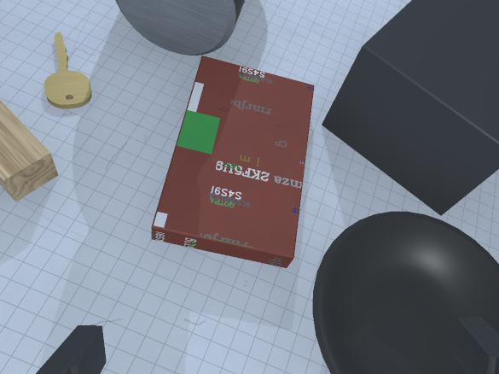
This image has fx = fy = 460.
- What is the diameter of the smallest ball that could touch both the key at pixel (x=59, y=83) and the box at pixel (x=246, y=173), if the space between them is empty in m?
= 0.06
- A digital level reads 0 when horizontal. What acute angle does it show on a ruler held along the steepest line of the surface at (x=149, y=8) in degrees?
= 90
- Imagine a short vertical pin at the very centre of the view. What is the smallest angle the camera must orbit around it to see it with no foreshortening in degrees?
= 58
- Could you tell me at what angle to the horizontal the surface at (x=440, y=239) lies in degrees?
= 55
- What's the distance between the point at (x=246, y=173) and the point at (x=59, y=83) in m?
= 0.12
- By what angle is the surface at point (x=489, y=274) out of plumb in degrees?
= 30
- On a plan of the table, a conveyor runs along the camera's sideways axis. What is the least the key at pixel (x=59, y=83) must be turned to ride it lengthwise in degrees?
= 74
